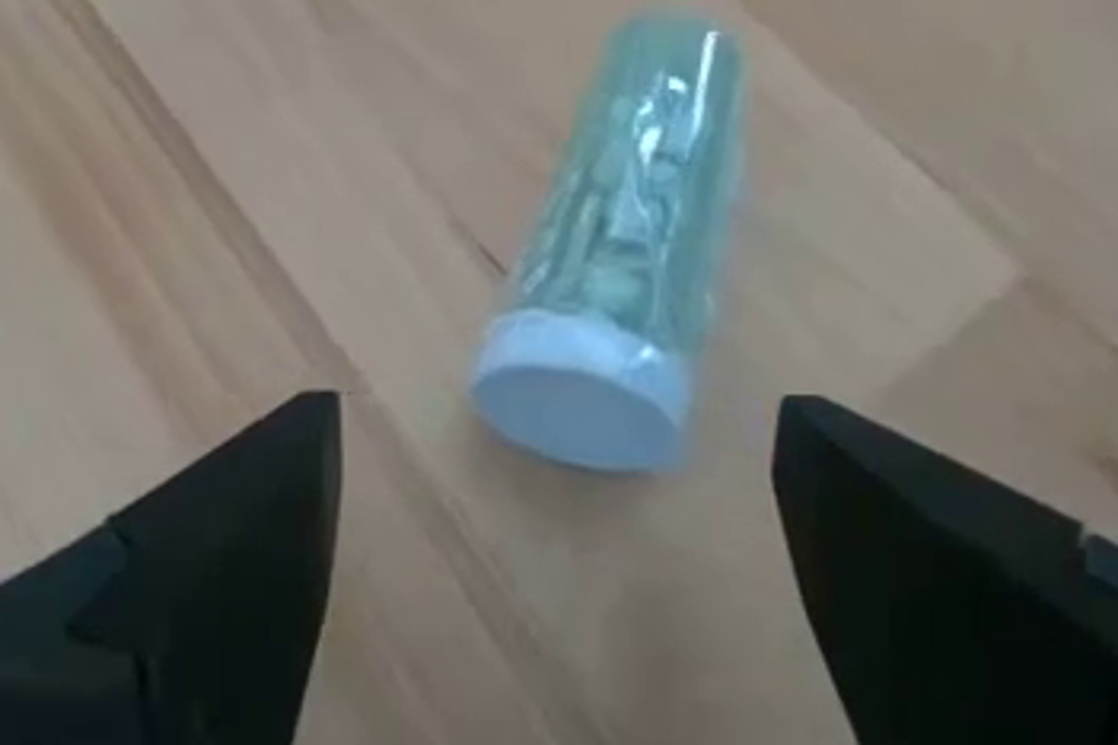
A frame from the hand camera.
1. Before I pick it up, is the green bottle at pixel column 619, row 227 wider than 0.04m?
Nope
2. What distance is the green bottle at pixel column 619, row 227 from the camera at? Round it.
Roughly 5in from the viewpoint.
